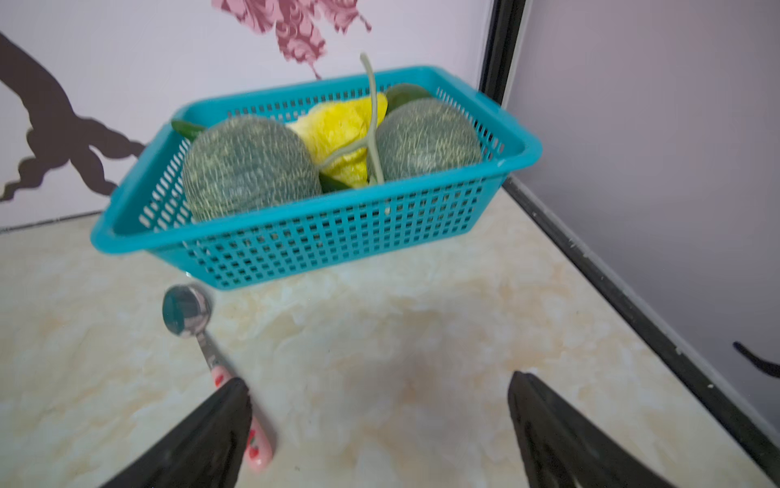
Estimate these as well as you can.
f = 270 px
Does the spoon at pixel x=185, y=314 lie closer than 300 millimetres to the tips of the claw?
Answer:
yep
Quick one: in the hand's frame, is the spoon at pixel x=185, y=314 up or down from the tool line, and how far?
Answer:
down: 7.7 centimetres
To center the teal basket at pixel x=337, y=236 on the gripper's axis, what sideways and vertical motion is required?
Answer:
left: 4.1 centimetres and down: 2.1 centimetres
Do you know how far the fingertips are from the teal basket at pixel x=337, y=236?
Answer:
16.2 centimetres
